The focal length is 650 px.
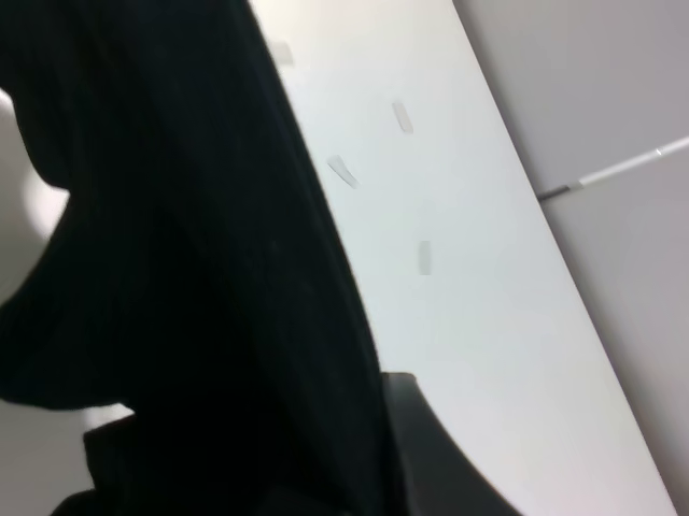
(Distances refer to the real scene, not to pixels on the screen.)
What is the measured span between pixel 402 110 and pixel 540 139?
16.5 cm

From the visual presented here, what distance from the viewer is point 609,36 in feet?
1.956

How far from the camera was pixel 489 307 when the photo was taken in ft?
2.044

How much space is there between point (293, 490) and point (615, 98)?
614 mm

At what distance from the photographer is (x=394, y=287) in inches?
22.47

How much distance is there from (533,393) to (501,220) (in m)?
0.171

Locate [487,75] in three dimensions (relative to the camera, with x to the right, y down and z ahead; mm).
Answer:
(151, -197, 708)

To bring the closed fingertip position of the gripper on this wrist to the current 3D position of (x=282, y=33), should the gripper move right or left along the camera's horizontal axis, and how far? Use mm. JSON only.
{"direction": "left", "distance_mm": 58}

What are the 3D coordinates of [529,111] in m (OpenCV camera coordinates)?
(0.189, -0.154, 0.685)

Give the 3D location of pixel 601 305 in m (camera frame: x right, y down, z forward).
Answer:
(0.272, 0.050, 0.707)

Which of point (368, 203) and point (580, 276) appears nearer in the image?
point (368, 203)

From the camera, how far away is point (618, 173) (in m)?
0.636

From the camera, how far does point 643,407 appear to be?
716mm

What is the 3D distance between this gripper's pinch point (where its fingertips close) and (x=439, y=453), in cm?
3.1

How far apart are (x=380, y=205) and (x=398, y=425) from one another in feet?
1.607

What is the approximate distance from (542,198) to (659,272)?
0.140 m

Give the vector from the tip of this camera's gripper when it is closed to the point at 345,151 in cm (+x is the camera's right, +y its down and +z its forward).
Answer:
(-0.4, -12.5, 45.6)

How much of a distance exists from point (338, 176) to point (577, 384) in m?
0.323

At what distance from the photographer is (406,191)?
0.601 metres

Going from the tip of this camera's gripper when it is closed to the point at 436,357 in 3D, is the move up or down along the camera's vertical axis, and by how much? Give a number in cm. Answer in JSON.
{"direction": "down", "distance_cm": 5.7}

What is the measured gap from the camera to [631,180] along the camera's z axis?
629 millimetres

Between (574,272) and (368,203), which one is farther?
(574,272)

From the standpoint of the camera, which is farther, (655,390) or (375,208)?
(655,390)

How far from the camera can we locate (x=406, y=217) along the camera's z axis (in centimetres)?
59.5

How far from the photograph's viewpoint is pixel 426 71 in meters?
0.647
